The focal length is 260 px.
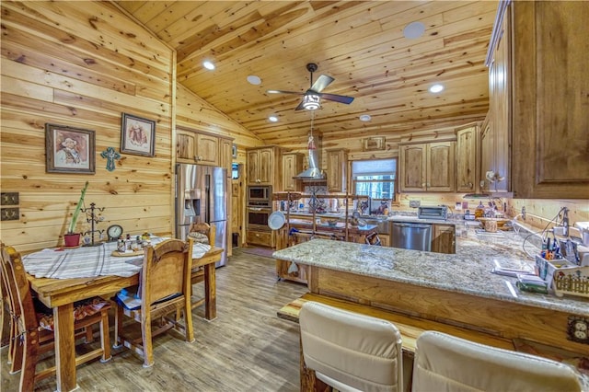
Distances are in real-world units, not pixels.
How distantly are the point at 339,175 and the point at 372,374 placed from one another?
479 centimetres

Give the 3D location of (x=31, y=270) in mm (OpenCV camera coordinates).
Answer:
(-1993, 562, 1970)

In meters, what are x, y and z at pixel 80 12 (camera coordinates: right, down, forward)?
(-2.31, -1.98, 2.80)

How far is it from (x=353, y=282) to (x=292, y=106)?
4.20 meters

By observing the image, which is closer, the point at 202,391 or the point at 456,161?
the point at 202,391

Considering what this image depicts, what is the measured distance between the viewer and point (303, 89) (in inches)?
179

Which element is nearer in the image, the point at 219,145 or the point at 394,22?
the point at 394,22

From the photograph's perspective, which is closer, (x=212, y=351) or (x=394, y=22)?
(x=212, y=351)

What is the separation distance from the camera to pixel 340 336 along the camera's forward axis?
3.46 feet

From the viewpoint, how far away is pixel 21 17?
2.43 m

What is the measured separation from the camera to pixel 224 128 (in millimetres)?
5898

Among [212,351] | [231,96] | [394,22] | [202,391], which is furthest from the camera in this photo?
[231,96]

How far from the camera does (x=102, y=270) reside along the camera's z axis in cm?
202

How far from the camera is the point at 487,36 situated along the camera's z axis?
2980 mm

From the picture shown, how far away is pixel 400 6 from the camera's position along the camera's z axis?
9.11ft

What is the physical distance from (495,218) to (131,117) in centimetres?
505

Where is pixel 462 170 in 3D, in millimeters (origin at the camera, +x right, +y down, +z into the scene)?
(2756, -415, 4262)

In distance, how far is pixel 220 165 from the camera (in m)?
4.98

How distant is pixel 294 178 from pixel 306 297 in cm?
444

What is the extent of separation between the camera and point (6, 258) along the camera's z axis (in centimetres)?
177

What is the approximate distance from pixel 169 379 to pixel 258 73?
4136 millimetres

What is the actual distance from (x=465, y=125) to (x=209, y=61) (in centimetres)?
423

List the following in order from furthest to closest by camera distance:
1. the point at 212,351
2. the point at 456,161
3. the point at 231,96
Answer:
1. the point at 231,96
2. the point at 456,161
3. the point at 212,351
